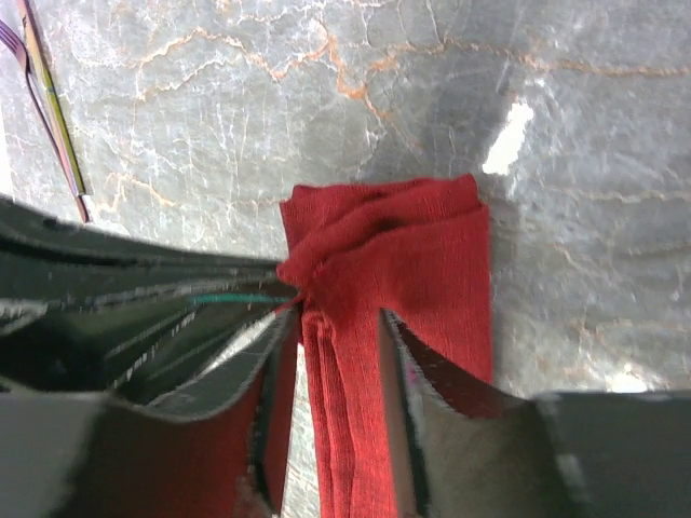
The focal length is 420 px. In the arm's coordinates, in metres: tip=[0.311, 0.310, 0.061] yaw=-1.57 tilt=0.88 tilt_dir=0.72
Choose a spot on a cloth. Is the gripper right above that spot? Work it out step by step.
Cloth: pixel (402, 247)
Going straight down, the gripper lands at: (370, 303)
Offset right in the picture ≈ 0.011 m
Offset up in the picture ≈ 0.023 m
Picture right, in the arm's axes = (cos(yaw), sin(yaw)) = (cos(-1.57), sin(-1.57)) = (0.001, -1.000)
Picture up, in the arm's axes = (-sin(yaw), cos(yaw)) = (1.000, 0.001)
Move = offset right × picture right + offset up × picture up = 0.011 × (0.001, -1.000) + 0.023 × (1.000, 0.001) = (0.023, -0.011) m
Target = tip + move = (0.311, 0.310) + (0.023, -0.011) = (0.334, 0.299) m
Length of the move = √(0.023² + (-0.011)²) = 0.025 m
Lined up (within 0.02 m)? 0.025 ≥ 0.02, so no
